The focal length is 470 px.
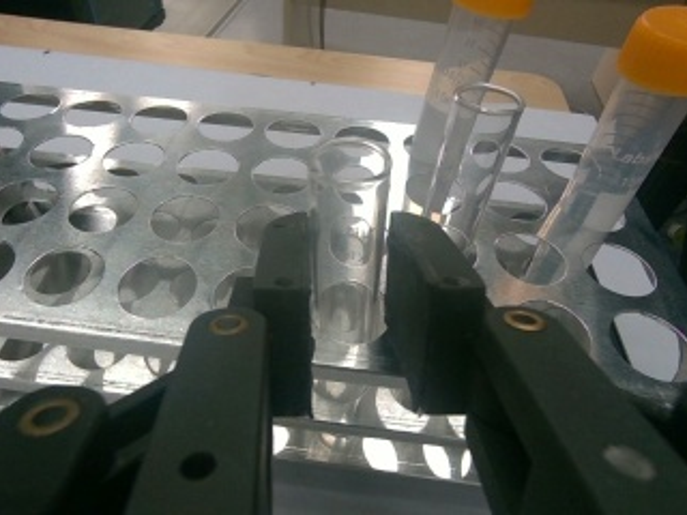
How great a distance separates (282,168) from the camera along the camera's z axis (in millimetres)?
147

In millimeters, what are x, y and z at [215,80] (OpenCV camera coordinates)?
(-90, -125, 324)

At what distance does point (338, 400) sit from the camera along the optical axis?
11.8 cm

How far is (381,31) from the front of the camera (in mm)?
2115

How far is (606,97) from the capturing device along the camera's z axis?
1.79m

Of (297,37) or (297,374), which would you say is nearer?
(297,374)

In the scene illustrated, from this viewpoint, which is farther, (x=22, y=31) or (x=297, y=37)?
(x=297, y=37)

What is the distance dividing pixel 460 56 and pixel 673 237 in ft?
4.71

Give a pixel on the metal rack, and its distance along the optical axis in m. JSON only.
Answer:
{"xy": [22, 215], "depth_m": 0.124}

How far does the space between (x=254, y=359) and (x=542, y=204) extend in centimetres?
11.0

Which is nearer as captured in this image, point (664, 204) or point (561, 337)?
point (561, 337)

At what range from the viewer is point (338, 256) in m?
0.09

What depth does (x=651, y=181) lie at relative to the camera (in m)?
1.23

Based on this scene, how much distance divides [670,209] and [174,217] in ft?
4.71

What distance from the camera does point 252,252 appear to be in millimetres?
120

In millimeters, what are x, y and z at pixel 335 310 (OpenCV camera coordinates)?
(-2, 11, 96)

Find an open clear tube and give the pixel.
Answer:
[348, 230]

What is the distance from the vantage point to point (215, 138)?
0.498ft
